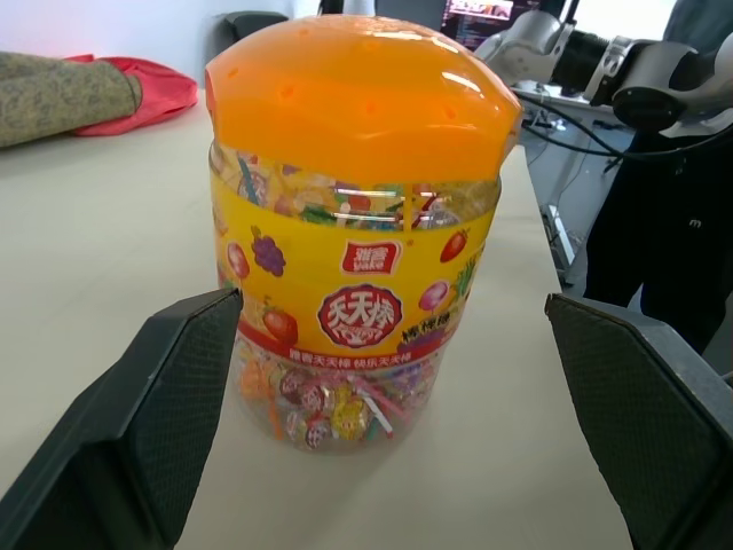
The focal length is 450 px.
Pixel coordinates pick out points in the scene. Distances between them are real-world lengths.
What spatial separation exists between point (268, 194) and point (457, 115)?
67 mm

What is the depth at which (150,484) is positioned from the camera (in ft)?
0.198

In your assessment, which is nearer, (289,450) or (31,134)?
(289,450)

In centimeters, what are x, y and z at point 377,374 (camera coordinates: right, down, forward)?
(0.5, 4.2, 19.3)

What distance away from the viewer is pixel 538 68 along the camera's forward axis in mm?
418

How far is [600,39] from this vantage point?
15.92 inches

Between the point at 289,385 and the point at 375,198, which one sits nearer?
the point at 375,198

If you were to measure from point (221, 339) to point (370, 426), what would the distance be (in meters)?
0.152

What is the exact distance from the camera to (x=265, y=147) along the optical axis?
148 mm

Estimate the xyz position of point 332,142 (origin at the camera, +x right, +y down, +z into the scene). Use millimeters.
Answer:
(-10, -41, 140)

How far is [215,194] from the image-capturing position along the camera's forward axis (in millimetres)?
172

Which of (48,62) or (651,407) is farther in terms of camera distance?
(48,62)

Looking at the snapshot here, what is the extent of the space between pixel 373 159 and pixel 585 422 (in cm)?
9.3

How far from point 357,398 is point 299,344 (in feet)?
0.148

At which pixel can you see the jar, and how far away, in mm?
[356, 228], 148 mm

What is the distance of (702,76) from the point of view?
1.223ft

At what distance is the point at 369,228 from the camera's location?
5.85 inches

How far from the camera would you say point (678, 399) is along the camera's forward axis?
0.061 meters
